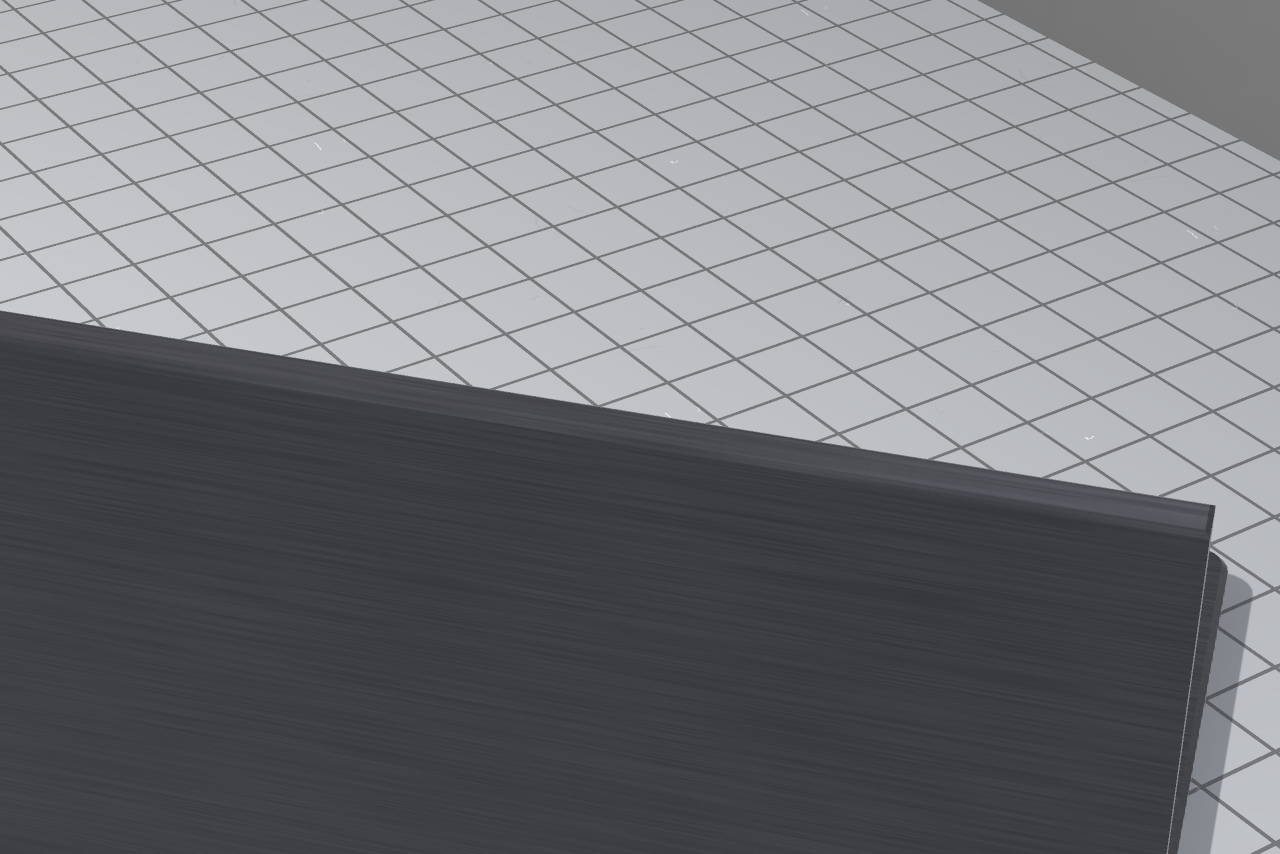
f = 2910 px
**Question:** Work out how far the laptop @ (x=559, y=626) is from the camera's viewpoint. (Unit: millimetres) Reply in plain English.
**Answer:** Approximately 586 mm.

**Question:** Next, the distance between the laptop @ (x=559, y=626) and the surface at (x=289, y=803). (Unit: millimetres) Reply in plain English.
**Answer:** Roughly 113 mm.

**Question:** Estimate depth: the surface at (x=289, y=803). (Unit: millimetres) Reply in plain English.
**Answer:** 667 mm.

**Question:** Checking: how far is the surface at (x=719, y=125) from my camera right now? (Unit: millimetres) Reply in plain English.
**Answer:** Roughly 1119 mm from the viewpoint.

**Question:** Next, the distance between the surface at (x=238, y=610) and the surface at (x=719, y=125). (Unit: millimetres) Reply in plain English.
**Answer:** Roughly 542 mm.

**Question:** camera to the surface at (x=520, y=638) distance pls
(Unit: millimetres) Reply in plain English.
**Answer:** Its depth is about 593 mm.

